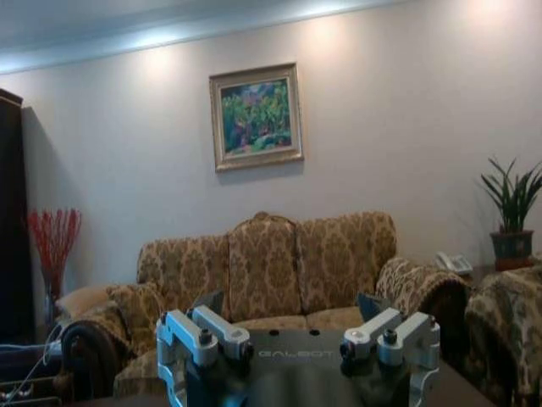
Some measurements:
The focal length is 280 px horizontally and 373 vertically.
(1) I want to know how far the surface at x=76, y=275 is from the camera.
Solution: 8.1 feet.
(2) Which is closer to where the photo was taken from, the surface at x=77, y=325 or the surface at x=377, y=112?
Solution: The surface at x=77, y=325.
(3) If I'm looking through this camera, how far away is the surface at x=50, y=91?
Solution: 8.4 feet.
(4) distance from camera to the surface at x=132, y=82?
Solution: 8.3 feet.
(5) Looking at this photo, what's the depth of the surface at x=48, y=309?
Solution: 7.5 feet.
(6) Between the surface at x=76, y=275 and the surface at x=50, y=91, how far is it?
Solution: 4.3 feet.
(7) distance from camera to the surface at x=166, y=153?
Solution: 8.1 feet.
